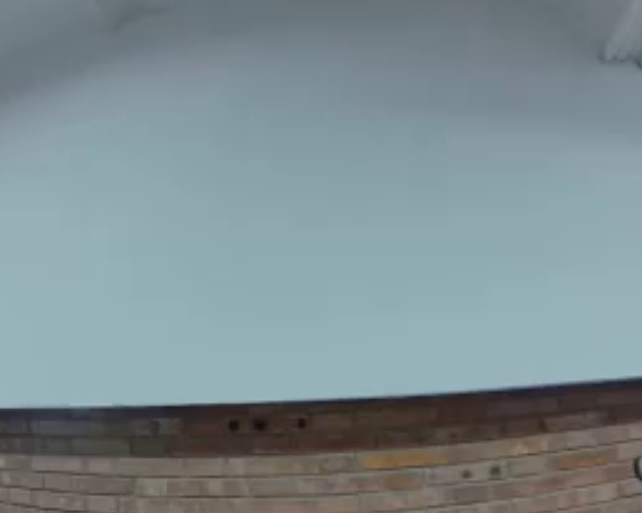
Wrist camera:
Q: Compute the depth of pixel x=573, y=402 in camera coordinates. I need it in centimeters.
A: about 88.3 centimeters
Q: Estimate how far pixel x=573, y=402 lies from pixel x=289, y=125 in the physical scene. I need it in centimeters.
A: about 123.3 centimeters
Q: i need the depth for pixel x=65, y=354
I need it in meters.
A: about 0.996 meters
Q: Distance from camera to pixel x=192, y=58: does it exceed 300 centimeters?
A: no
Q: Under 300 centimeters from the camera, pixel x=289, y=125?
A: yes
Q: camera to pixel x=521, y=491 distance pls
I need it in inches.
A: about 31.2 inches
